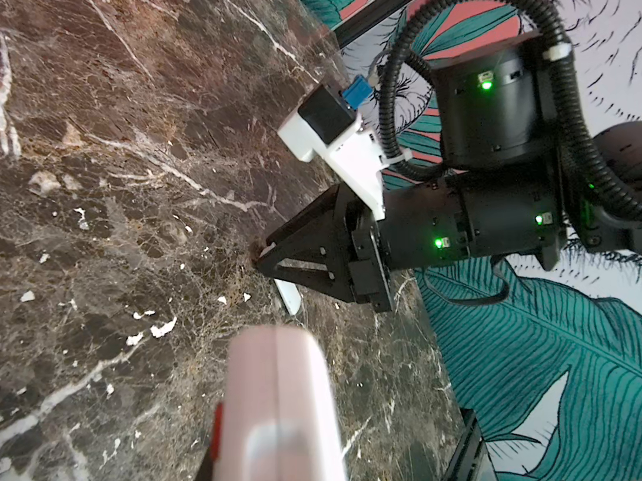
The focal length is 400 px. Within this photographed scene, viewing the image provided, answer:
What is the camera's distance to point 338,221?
28.3 centimetres

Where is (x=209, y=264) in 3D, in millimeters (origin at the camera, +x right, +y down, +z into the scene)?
(-84, 16, 285)

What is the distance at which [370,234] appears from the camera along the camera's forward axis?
26.5cm

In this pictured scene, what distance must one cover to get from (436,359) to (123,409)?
0.555 m

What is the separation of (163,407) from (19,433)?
76mm

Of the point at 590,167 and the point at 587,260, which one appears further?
the point at 587,260

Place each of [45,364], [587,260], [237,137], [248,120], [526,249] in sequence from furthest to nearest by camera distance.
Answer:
1. [587,260]
2. [248,120]
3. [237,137]
4. [526,249]
5. [45,364]

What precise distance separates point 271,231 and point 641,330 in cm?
59.1

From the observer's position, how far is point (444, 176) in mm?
293

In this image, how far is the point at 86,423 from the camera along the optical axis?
0.178 m

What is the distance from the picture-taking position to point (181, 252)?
26.4 centimetres

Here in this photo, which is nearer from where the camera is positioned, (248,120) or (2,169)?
(2,169)

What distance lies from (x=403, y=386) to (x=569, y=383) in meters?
0.330

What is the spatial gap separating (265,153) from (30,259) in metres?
0.262

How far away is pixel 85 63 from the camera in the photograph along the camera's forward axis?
9.40 inches

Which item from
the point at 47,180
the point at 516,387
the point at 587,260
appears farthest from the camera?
the point at 516,387

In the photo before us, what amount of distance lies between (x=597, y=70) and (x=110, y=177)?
0.734 m

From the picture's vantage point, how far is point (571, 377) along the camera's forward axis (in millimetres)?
687

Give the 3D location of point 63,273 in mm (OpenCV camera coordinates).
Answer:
(-134, 16, 188)

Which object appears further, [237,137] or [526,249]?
[237,137]

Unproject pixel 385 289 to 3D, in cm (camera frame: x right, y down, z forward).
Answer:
(4.1, 3.1, 28.2)

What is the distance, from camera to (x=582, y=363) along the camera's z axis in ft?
2.234

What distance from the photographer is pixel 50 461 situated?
160 millimetres
